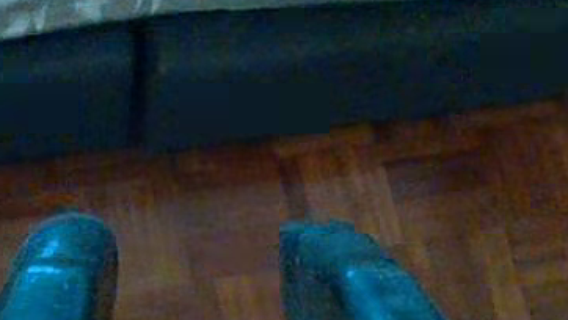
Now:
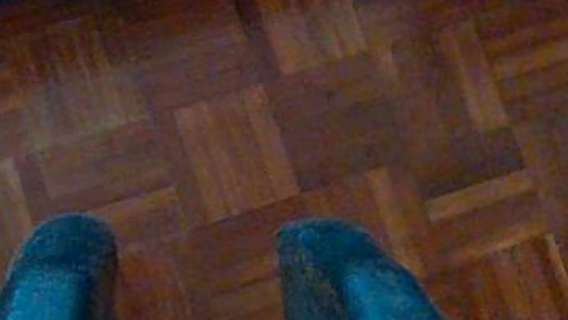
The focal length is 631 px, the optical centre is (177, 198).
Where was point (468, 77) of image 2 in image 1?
[496, 280]
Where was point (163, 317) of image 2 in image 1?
out of view
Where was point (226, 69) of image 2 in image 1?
[269, 245]
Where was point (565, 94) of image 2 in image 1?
out of view
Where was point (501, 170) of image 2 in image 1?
out of view
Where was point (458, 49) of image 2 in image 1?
[489, 252]
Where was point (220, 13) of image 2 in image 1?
[268, 192]
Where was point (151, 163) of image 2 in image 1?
out of view
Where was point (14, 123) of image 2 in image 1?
hidden
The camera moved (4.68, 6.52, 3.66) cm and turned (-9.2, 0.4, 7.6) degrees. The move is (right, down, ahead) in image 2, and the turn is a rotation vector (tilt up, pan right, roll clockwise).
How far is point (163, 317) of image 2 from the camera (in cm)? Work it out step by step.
Match in image 1: out of view, so can't triangulate
Depth by eye ≈ 66.4 cm
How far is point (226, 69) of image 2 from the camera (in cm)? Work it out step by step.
Match in image 1: (269, 245)
Lens distortion: small
With the camera's turn undone = (269, 245) rotated by (9.2, -0.4, -7.6) degrees = (263, 131)
Disparity in y = 131 − 69 = 62 px
Pixels from centre = 131 − 198 = -67 px
Depth = (focal length × move down − pixels from centre × move ahead) ÷ disparity = (631 × 6.52 − (-67) × 3.66) ÷ 62 = (4114.12 − (-245.22)) ÷ 62 = 4359.34 ÷ 62 = 70.3 cm
